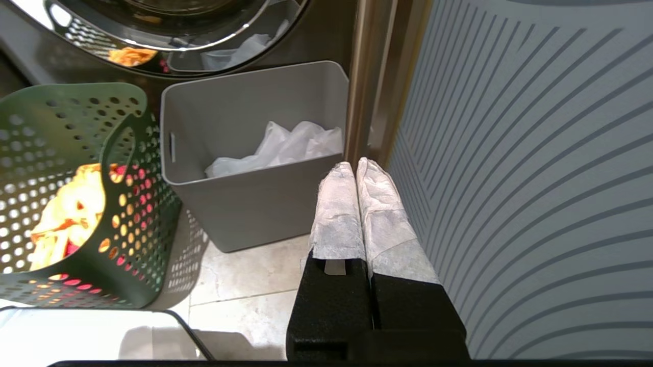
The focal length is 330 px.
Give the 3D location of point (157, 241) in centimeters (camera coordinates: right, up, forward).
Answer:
(-35.2, -11.9, 67.5)

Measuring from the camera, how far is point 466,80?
25.0cm

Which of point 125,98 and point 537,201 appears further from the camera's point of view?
point 125,98

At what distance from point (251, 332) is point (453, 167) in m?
0.562

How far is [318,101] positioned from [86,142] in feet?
1.739

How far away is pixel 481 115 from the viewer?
0.235 m

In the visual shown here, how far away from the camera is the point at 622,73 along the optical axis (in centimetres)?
13.4

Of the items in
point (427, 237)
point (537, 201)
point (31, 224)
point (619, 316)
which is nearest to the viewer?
point (619, 316)

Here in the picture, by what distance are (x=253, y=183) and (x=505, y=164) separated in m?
0.423

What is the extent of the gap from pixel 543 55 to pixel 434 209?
182 mm

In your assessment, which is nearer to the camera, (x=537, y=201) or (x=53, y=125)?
(x=537, y=201)

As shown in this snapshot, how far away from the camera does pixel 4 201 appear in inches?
23.41

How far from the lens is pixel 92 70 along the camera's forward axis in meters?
0.646

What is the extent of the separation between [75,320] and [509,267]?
0.816 meters

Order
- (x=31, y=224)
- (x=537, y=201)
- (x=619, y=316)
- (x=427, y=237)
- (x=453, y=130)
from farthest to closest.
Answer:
(x=31, y=224) → (x=427, y=237) → (x=453, y=130) → (x=537, y=201) → (x=619, y=316)

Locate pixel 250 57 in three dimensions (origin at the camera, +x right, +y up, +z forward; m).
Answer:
(-0.157, 0.252, 0.659)

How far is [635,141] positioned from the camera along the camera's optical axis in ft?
0.431

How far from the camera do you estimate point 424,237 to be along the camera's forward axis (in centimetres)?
36.4

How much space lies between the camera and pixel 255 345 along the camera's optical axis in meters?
0.650

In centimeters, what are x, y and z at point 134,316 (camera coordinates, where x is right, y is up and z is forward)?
(-40.4, -27.7, 67.7)

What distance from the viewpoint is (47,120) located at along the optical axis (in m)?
0.662

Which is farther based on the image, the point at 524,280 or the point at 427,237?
the point at 427,237

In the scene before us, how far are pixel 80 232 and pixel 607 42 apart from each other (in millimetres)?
777
